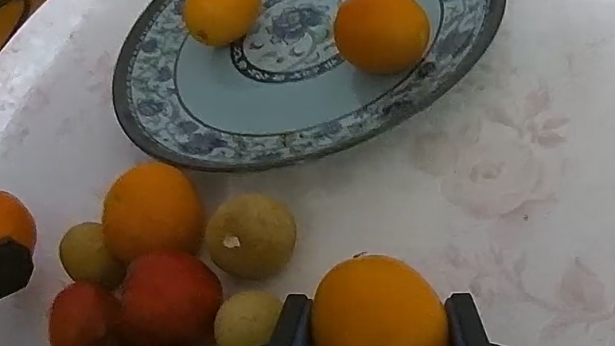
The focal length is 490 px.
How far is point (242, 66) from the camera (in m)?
0.202
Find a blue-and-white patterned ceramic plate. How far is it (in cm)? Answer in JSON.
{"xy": [272, 98], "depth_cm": 18.7}
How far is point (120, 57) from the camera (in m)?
0.202
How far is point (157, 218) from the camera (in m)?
0.139
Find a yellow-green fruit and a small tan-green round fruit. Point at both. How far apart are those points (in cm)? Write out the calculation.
Yellow-green fruit: at (83, 253), depth ≈ 14.3 cm
Small tan-green round fruit: at (251, 235), depth ≈ 13.5 cm
Gap across the image ≈ 6.4 cm
Depth gap = 14.3 - 13.5 = 0.8 cm
Total distance = sqrt(gap across the image^2 + depth gap^2) = sqrt(6.4^2 + 0.8^2) = 6.4 cm
